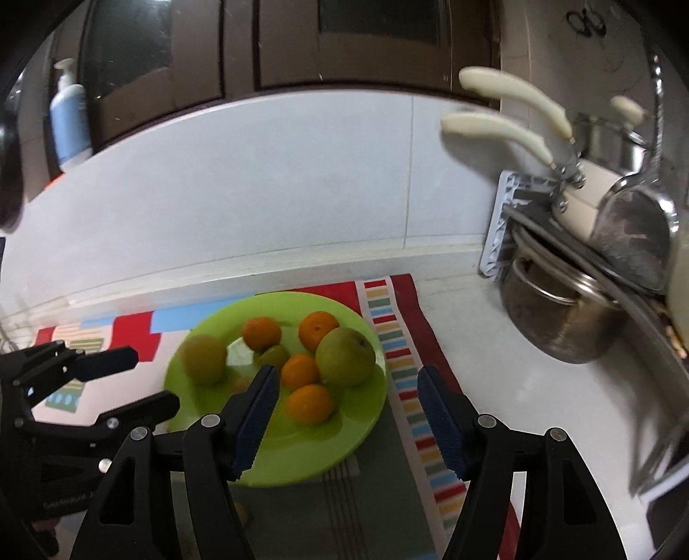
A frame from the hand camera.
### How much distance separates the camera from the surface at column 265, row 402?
It's about 9.6 cm away.

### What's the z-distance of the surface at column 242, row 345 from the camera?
About 26.8 cm.

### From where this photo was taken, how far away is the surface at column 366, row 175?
Roughly 27.9 cm from the viewpoint.

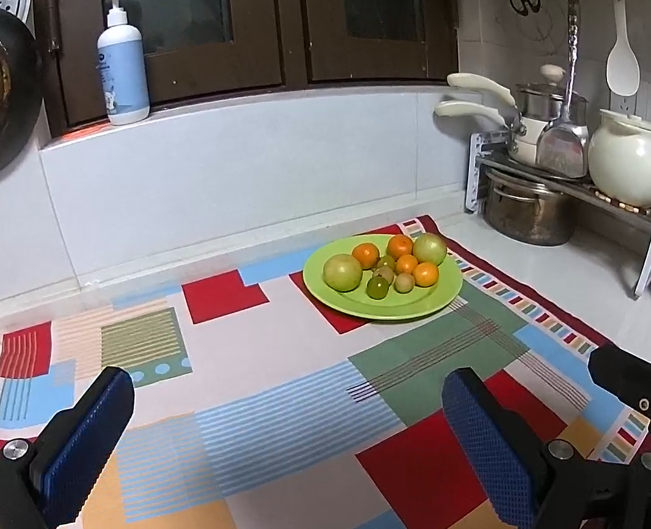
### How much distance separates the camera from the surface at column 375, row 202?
It's about 64.5 cm away.

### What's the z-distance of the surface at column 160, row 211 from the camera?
About 47.3 cm.

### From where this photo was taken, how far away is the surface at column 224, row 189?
Roughly 50.6 cm from the viewpoint.

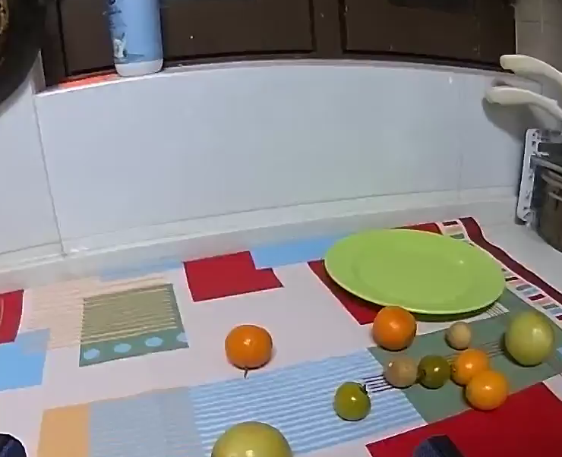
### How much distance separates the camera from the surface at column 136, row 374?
It's about 38.4 cm away.

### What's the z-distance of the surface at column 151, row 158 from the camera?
About 54.3 cm.

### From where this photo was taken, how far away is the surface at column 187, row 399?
Roughly 35.3 cm from the viewpoint.

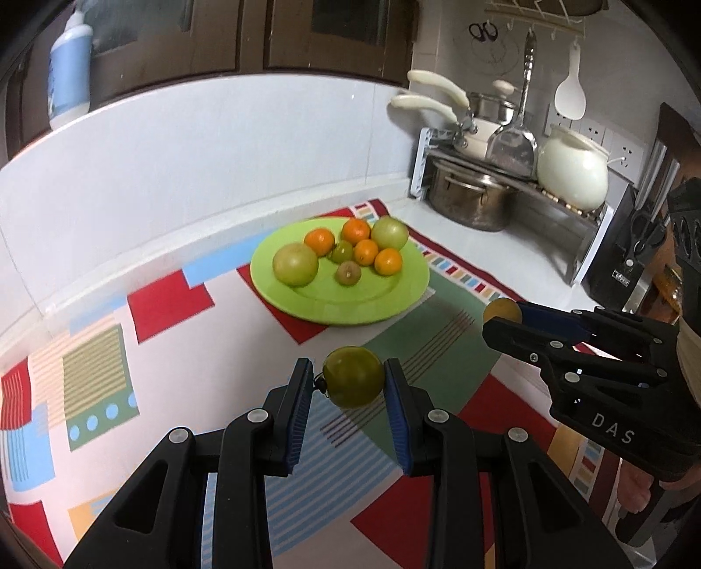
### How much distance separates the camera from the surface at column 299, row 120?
It's about 32.1 cm away.

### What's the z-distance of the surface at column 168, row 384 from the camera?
About 19.9 cm.

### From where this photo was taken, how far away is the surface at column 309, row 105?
Roughly 31.4 cm from the viewpoint.

